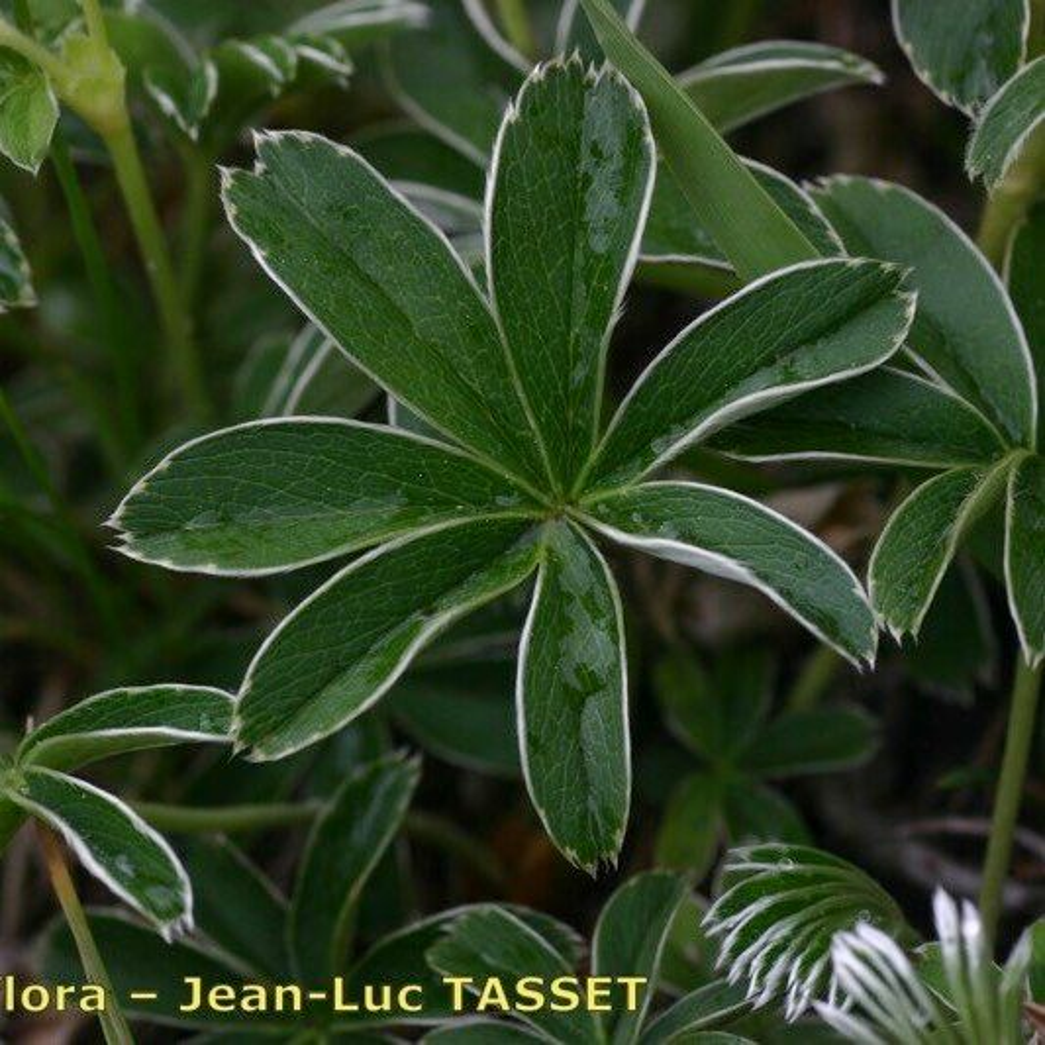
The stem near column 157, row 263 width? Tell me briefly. Close to 2 mm.
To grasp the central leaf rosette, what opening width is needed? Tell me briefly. 47 mm or so.
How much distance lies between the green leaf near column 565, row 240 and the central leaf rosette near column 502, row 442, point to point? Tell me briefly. Close to 12 mm.
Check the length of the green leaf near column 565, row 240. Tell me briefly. Around 25 mm long.
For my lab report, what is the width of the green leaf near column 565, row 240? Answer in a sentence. It measures about 9 mm.
